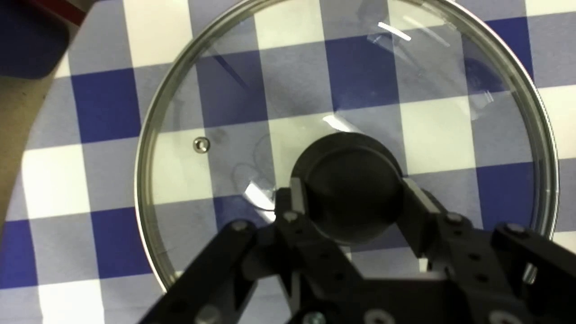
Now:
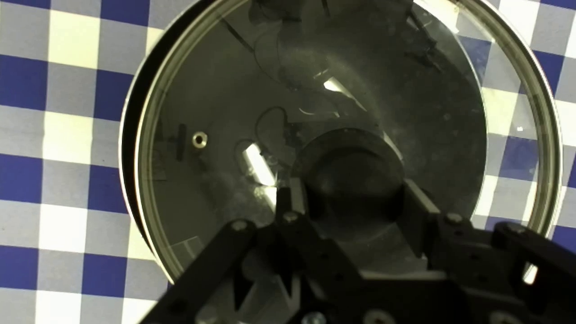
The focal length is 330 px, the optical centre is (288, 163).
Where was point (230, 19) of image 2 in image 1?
out of view
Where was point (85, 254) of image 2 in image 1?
out of view
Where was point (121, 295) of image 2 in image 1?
out of view
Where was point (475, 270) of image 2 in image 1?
on the gripper
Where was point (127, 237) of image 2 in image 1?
out of view
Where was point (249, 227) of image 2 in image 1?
on the gripper
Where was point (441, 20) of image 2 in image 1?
out of view
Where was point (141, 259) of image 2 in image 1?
out of view
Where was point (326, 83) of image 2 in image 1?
out of view
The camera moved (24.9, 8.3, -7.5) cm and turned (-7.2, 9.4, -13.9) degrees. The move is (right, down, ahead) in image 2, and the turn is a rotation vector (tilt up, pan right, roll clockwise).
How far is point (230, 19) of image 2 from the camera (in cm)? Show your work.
Match in image 1: out of view, so can't triangulate
Depth by eye ≈ 20.0 cm
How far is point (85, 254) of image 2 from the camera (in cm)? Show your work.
Match in image 1: out of view, so can't triangulate
Depth by eye ≈ 32.0 cm
